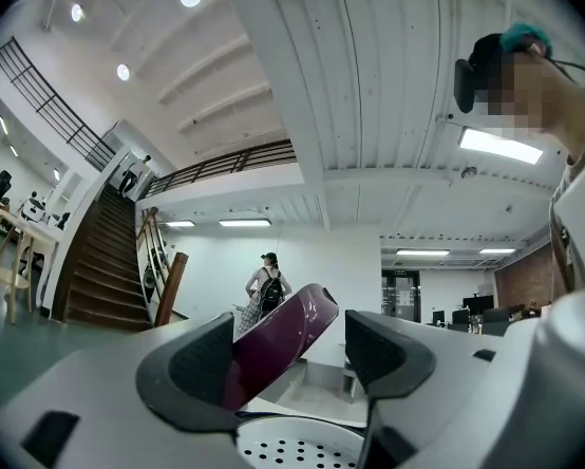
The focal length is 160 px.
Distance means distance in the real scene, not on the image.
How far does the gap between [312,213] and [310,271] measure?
1.09m

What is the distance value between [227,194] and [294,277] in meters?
1.83

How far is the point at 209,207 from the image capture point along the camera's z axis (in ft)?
10.74

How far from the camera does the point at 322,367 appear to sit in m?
1.99

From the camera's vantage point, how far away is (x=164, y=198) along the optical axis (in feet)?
10.40

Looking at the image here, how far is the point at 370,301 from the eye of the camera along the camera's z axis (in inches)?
90.67

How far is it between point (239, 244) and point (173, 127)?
6000 mm

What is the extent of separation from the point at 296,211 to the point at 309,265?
1.05 metres

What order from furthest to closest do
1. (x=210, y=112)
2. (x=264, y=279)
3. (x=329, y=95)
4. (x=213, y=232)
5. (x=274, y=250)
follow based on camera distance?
1. (x=210, y=112)
2. (x=213, y=232)
3. (x=274, y=250)
4. (x=264, y=279)
5. (x=329, y=95)

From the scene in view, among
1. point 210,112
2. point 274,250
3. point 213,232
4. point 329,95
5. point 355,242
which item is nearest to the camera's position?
point 329,95

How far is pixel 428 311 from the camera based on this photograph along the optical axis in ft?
12.42

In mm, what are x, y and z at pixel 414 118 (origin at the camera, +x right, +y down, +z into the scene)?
(1201, -1138, 1140)

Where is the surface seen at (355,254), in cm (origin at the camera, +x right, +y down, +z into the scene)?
(111.2, 34.6, 271.0)

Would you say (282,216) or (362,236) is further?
(282,216)

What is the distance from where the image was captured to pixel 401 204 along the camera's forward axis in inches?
89.85

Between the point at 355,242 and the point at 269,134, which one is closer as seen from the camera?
the point at 355,242

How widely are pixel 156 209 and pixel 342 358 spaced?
501.2cm

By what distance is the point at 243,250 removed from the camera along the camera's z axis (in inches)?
133.44

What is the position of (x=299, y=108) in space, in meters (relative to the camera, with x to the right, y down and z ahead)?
(0.061, -1.066, 1.140)

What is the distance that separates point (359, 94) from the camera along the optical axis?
1104mm

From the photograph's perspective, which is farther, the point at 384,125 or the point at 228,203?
the point at 228,203

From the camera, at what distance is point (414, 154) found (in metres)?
1.49

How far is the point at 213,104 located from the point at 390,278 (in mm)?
8312
